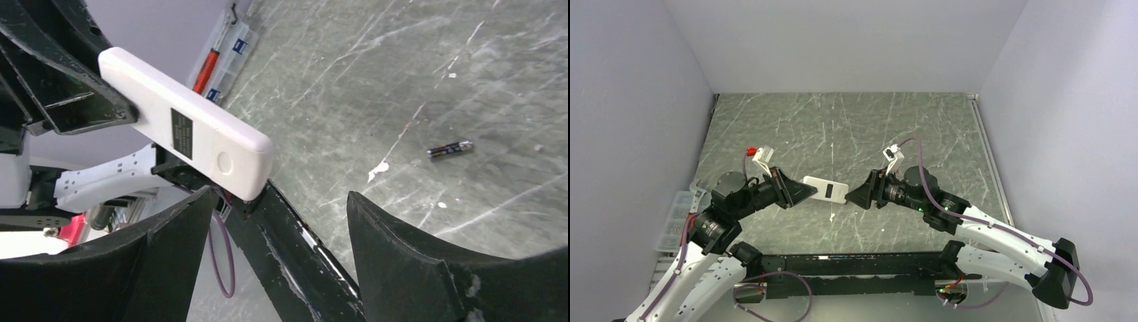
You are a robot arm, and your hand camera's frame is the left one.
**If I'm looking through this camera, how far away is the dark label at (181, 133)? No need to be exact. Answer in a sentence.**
The camera is 7 in from the dark label at (181, 133).

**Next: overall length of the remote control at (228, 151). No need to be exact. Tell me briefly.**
Roughly 5 in at its longest.

